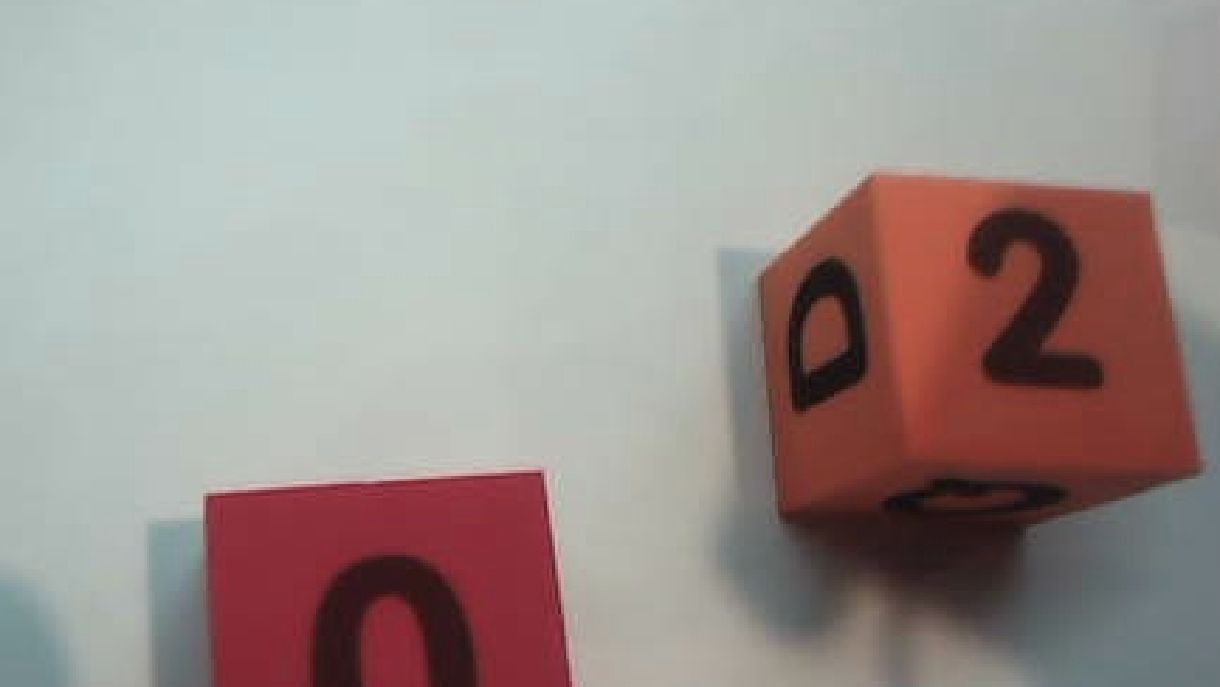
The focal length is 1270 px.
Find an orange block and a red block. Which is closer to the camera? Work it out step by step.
Orange block: at (973, 353), depth ≈ 20.9 cm
Red block: at (384, 612), depth ≈ 18.1 cm
Depths: 18.1 < 20.9
Closer: red block
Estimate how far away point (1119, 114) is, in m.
0.293
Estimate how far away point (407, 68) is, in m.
0.271
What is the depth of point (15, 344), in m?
0.238
